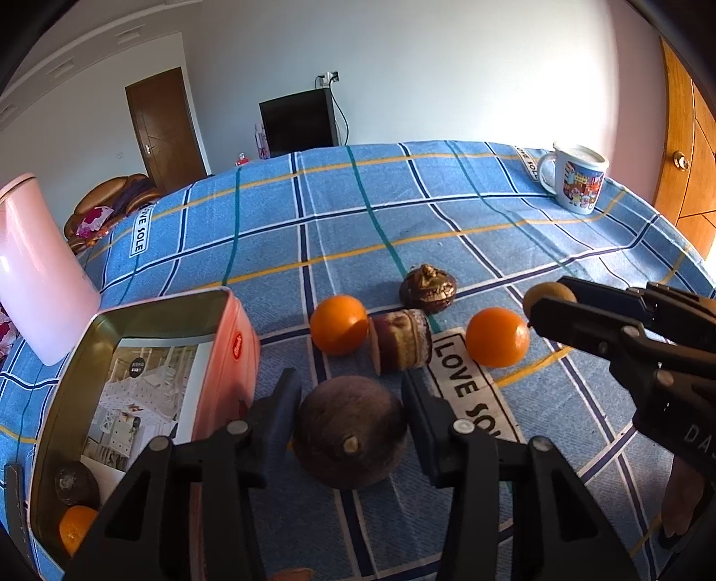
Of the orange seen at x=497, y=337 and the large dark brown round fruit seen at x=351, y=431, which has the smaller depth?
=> the large dark brown round fruit
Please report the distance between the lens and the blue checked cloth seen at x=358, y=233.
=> about 27.3 cm
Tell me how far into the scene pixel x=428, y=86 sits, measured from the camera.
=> about 93.8 cm
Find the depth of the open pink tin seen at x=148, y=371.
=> about 16.6 cm
